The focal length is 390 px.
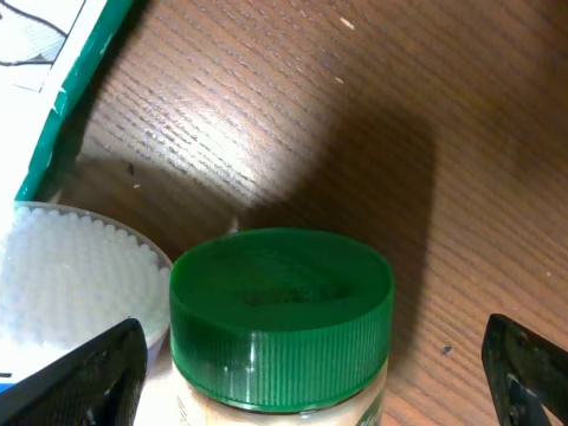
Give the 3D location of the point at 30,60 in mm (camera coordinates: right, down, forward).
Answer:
(-79, -47, 123)

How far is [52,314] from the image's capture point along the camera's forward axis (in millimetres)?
115

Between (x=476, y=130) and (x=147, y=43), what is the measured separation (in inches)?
4.60

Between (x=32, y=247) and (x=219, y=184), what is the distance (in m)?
0.06

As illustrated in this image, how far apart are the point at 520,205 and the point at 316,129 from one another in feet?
0.26

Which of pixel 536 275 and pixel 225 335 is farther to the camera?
pixel 536 275

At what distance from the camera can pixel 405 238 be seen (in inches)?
5.60

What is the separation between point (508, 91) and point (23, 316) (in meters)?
0.16

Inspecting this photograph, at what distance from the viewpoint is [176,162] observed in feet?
0.48

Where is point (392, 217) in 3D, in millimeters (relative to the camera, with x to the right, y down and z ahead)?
(40, 2, 141)

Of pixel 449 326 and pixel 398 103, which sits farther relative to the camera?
pixel 449 326

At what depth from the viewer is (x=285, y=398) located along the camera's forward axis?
9.1 centimetres

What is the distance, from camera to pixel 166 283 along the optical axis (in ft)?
0.46

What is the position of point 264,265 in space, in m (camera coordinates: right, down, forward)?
(-0.005, 0.015, 0.113)

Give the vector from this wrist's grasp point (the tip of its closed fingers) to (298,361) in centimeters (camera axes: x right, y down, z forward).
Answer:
(-0.2, 0.0, -0.5)

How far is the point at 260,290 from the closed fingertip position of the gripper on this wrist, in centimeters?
2.0

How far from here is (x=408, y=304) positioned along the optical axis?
151mm

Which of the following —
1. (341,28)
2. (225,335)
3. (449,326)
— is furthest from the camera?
(449,326)

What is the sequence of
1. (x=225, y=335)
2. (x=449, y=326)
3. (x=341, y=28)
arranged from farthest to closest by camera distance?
(x=449, y=326) → (x=341, y=28) → (x=225, y=335)

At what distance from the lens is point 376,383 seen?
0.10 metres

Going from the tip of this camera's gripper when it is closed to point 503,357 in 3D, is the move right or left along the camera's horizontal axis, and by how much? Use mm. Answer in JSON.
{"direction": "right", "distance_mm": 43}

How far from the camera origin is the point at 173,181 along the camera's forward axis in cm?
14.9

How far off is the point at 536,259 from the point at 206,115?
0.436ft

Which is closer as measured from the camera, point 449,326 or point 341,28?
point 341,28

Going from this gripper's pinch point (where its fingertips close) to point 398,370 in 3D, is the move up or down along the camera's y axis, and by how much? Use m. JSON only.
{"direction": "down", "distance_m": 0.033}

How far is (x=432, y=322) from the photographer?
151 mm

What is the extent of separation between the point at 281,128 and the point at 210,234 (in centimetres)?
5.1
